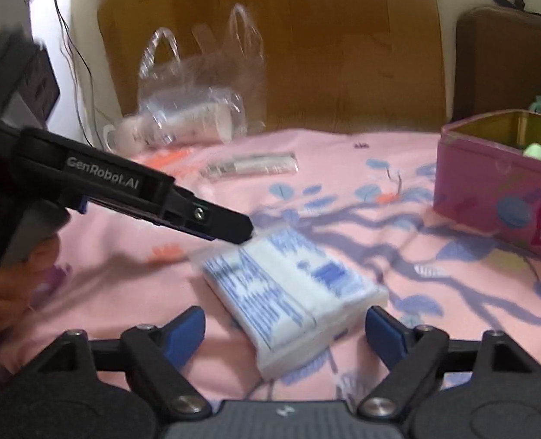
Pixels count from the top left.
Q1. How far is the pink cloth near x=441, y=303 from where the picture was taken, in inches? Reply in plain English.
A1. In camera coordinates, the pink cloth near x=441, y=303 has a depth of 6.1in.

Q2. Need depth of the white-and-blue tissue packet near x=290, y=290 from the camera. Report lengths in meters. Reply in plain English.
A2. The z-distance from the camera to the white-and-blue tissue packet near x=290, y=290 is 0.145m.

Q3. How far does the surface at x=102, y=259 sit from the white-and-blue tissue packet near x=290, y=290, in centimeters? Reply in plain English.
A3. The segment joining the white-and-blue tissue packet near x=290, y=290 and the surface at x=102, y=259 has a length of 18.4cm.

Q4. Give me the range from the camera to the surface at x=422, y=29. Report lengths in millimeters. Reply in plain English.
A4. From where the picture was taken, the surface at x=422, y=29 is about 432mm away.

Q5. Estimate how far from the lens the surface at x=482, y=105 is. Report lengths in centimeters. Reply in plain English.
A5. In this image, the depth of the surface at x=482, y=105 is roughly 44.6cm.

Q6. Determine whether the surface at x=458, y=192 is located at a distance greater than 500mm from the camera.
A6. no

